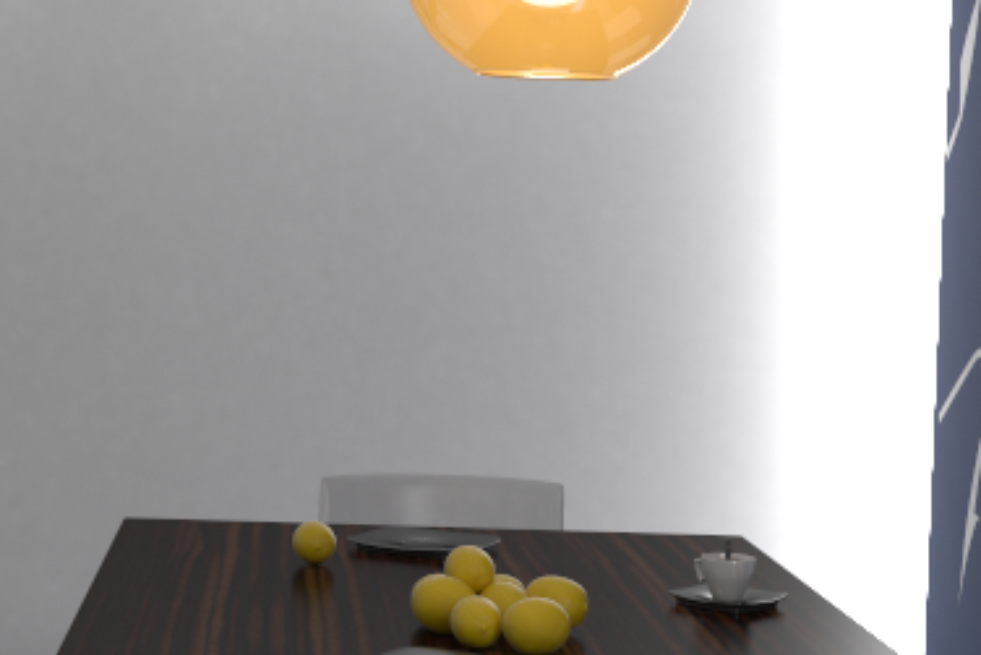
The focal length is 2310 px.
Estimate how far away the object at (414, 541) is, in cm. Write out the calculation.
Edge pixels: (347, 543), (500, 543)
Actual size ≈ 26.0 cm
Size in pixels = 500 − 347 = 153 px
Distance = focal length × actual size / size in pixels = 2310 × 26.0 / 153 = 392.5 cm
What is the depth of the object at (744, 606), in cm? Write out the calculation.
Edge pixels: (672, 596), (780, 602)
Actual size ≈ 16.3 cm
Size in pixels = √((780 − 672)² + (602 − 596)²) = 108 px
Distance = focal length × actual size / size in pixels = 2310 × 16.3 / 108 = 348.6 cm
